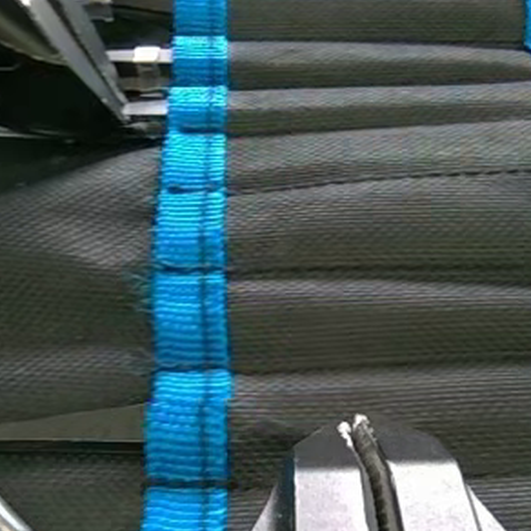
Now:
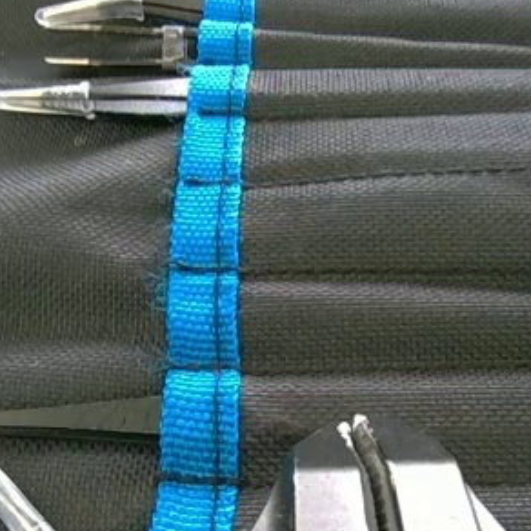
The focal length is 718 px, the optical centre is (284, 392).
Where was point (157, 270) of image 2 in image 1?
[141, 271]
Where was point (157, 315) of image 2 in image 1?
[143, 317]
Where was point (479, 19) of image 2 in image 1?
[442, 24]
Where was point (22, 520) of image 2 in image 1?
out of view
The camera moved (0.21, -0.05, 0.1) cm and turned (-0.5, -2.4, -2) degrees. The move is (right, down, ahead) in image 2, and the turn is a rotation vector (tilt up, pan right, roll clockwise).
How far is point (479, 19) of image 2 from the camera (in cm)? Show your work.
In image 1: (442, 24)
Lens distortion: small
With the camera's turn undone = (442, 24) rotated by (0.5, 2.4, 2) degrees = (488, 18)
Parallax in x = 488 - 479 = 9 px, too small to triangulate
Depth ≈ 15.8 cm
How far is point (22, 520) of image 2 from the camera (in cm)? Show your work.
In image 1: out of view, so can't triangulate
Depth ≈ 10.2 cm
